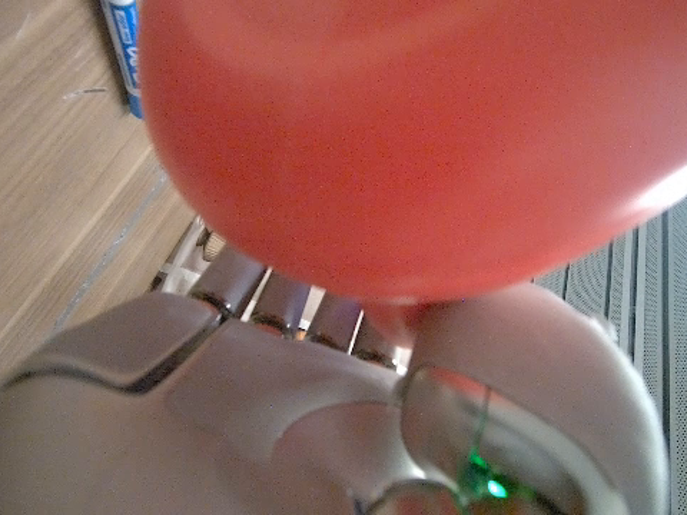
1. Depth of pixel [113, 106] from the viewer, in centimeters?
Approximately 24.9 cm
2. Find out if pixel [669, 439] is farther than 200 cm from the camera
No
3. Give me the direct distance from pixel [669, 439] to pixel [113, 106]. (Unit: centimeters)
Approximately 168.2 cm
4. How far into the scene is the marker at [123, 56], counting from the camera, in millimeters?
Approximately 216 mm
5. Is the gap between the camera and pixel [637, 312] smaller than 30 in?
No
